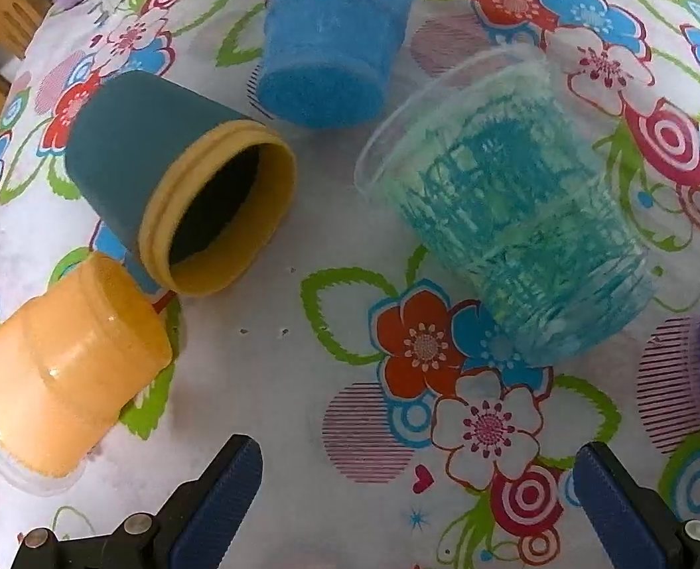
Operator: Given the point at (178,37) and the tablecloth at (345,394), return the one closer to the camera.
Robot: the tablecloth at (345,394)
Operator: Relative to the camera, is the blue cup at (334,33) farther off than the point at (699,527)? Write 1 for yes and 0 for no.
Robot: 1
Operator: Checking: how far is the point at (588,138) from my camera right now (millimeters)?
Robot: 157 millimeters
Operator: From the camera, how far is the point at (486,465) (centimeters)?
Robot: 13.0 centimeters
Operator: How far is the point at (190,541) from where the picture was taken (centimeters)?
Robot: 6.9 centimeters
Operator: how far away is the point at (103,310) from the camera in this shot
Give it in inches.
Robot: 4.6 inches
